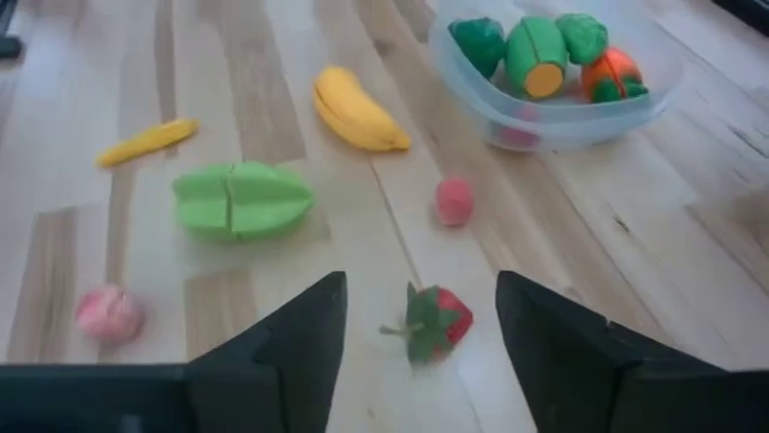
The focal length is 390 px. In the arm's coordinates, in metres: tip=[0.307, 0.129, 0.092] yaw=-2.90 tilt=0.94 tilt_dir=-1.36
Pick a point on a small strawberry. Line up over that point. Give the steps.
Small strawberry: pixel (439, 318)
Where the gripper would land: (397, 373)
Gap right in the picture ≈ 0.018 m
Gap up in the picture ≈ 0.020 m
Picture right, in the arm's axes = (cos(yaw), sin(yaw)) = (cos(-2.90), sin(-2.90)) = (-0.971, -0.239)
Picture up, in the arm's axes = (-sin(yaw), cos(yaw)) = (0.239, -0.971)
Move = gap right × picture right + gap up × picture up = 0.018 × (-0.971, -0.239) + 0.020 × (0.239, -0.971) = (-0.013, -0.024) m
Target = tip + move = (0.307, 0.129) + (-0.013, -0.024) = (0.294, 0.105) m
Length of the move = √((-0.013)² + (-0.024)²) = 0.027 m
Lined up already (within 0.02 m)? 0.027 ≥ 0.02, so no
